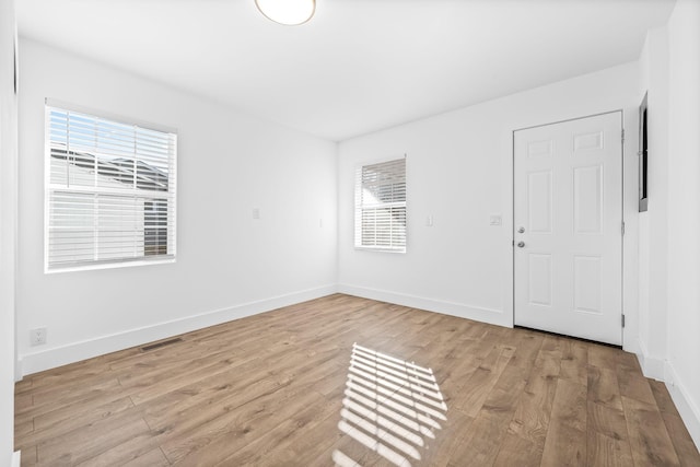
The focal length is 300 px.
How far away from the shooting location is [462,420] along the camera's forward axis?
68.1 inches

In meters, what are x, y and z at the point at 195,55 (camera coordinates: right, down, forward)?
(-1.33, -1.53, 2.54)

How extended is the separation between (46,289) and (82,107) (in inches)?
61.0

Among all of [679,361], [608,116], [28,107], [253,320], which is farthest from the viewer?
[253,320]

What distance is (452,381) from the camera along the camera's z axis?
7.13 feet

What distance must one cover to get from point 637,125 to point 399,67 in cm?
218

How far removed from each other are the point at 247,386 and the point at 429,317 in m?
2.33

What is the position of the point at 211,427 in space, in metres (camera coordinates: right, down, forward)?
(-0.78, 1.10, 1.68)

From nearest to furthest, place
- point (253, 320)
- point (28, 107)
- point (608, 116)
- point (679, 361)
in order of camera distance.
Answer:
point (679, 361) < point (28, 107) < point (608, 116) < point (253, 320)

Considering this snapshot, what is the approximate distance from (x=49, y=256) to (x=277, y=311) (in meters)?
2.32

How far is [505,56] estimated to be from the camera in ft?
8.41

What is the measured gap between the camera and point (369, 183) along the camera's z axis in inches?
185

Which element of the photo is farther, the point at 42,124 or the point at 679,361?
the point at 42,124

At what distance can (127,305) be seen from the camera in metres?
2.78

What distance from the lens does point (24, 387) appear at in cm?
209

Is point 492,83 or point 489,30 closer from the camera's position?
point 489,30

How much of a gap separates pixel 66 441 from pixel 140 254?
1.69 m

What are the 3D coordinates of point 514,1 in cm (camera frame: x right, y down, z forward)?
(109, -153, 195)

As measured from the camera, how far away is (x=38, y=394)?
201 cm

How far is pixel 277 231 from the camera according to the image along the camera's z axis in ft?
13.6

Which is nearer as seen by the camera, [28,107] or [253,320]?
[28,107]

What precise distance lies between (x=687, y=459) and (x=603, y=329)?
1.54m

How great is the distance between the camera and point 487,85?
3.09 meters
